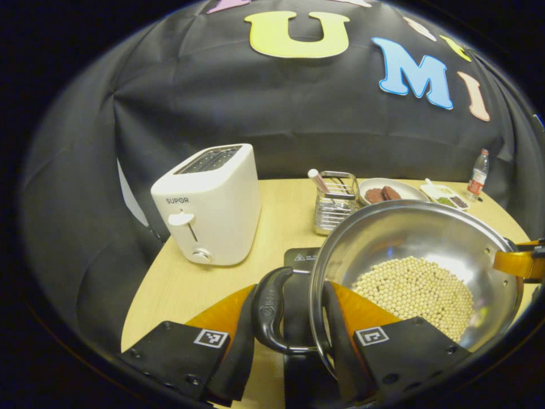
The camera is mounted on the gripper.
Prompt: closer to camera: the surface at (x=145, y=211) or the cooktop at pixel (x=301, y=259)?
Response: The cooktop at pixel (x=301, y=259).

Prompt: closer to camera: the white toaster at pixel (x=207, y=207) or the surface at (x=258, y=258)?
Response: The white toaster at pixel (x=207, y=207).

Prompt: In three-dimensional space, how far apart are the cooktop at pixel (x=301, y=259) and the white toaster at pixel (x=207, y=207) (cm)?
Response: 15.1 cm.

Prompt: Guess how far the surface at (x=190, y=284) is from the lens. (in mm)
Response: 267 mm.

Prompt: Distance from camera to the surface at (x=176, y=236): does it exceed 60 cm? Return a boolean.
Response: False

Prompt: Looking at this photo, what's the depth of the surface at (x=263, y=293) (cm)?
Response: 11.0 cm.

